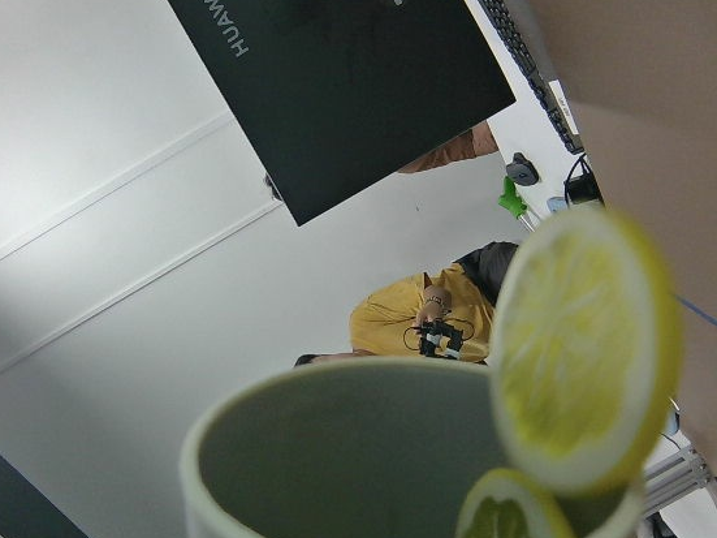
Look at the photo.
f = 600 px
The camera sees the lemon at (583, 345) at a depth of 129mm.
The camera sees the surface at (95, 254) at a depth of 2602mm.
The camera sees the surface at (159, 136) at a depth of 2476mm.
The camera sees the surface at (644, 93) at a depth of 543mm.
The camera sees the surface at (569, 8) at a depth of 577mm.
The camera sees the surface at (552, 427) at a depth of 123mm.
